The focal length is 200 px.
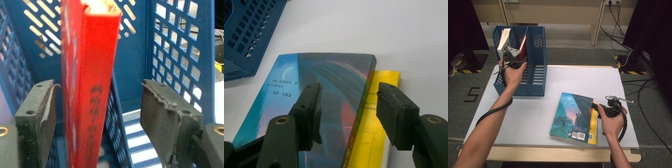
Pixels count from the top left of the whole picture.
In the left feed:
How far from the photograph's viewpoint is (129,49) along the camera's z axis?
11.37 inches

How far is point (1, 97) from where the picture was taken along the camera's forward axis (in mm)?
138

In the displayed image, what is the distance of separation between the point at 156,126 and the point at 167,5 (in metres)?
0.165

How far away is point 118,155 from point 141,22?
170mm

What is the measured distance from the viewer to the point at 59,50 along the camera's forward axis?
0.257 meters

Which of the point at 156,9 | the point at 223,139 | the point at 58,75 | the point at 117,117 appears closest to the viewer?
the point at 223,139

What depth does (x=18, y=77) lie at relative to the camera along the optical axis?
0.186 meters

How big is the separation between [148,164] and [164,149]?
213mm

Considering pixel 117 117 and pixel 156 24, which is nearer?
pixel 117 117

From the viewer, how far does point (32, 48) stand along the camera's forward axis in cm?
24.4

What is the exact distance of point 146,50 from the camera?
0.294 metres

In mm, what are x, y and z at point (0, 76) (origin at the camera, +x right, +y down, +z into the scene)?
(-81, -5, 138)

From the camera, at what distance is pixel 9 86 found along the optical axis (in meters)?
0.149

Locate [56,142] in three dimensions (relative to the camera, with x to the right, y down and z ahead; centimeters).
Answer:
(-8.5, 8.9, 30.4)

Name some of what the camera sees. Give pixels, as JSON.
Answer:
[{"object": "red book", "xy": [90, 76]}]

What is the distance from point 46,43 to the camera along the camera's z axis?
0.247m

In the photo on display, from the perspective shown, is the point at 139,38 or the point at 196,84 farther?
the point at 139,38
